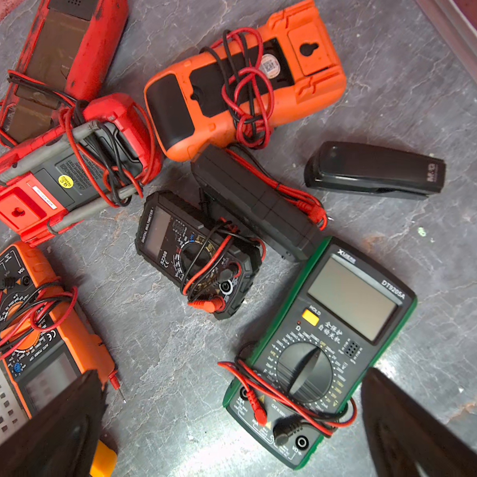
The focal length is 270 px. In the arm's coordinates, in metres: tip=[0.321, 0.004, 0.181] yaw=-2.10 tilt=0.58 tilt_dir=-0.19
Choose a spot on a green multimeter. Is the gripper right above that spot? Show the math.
Green multimeter: pixel (347, 310)
Going straight down, the gripper lands at: (266, 304)
Offset right in the picture ~ 0.068 m
Offset up in the picture ~ 0.002 m
Picture right, in the arm's axes = (cos(yaw), sin(yaw)) = (cos(-2.10), sin(-2.10)) = (-0.505, -0.863)
Picture up, in the arm's axes = (-sin(yaw), cos(yaw)) = (0.863, -0.505)
Move = offset right * picture right + offset up * picture up = 0.068 * (-0.505, -0.863) + 0.002 * (0.863, -0.505) = (-0.033, -0.060) m
Goal = tip + move = (0.321, 0.004) + (-0.033, -0.060) = (0.288, -0.056) m
Distance to move = sqrt((-0.033)**2 + (-0.060)**2) = 0.068 m
Lined up (within 0.02 m)? 0.068 >= 0.02, so no
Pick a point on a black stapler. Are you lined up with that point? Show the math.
Black stapler: pixel (355, 167)
Going straight down, the gripper lands at: (266, 304)
Offset right in the picture ~ 0.072 m
Offset up in the picture ~ 0.108 m
Picture right, in the arm's axes = (cos(yaw), sin(yaw)) = (cos(-2.10), sin(-2.10)) = (-0.505, -0.863)
Picture up, in the arm's axes = (-sin(yaw), cos(yaw)) = (0.863, -0.505)
Move = offset right * picture right + offset up * picture up = 0.072 * (-0.505, -0.863) + 0.108 * (0.863, -0.505) = (0.057, -0.117) m
Goal = tip + move = (0.321, 0.004) + (0.057, -0.117) = (0.378, -0.113) m
Distance to move = sqrt(0.057**2 + (-0.117)**2) = 0.130 m
Lined up (within 0.02 m)? 0.130 >= 0.02, so no
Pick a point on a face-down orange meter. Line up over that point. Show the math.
Face-down orange meter: pixel (283, 82)
Going straight down, the gripper lands at: (266, 304)
Offset right in the picture ~ 0.018 m
Offset up in the picture ~ 0.182 m
Picture right, in the arm's axes = (cos(yaw), sin(yaw)) = (cos(-2.10), sin(-2.10)) = (-0.505, -0.863)
Picture up, in the arm's axes = (-sin(yaw), cos(yaw)) = (0.863, -0.505)
Move = offset right * picture right + offset up * picture up = 0.018 * (-0.505, -0.863) + 0.182 * (0.863, -0.505) = (0.148, -0.107) m
Goal = tip + move = (0.321, 0.004) + (0.148, -0.107) = (0.469, -0.103) m
Distance to move = sqrt(0.148**2 + (-0.107)**2) = 0.183 m
Lined up before the move (within 0.02 m)? 0.183 >= 0.02, so no
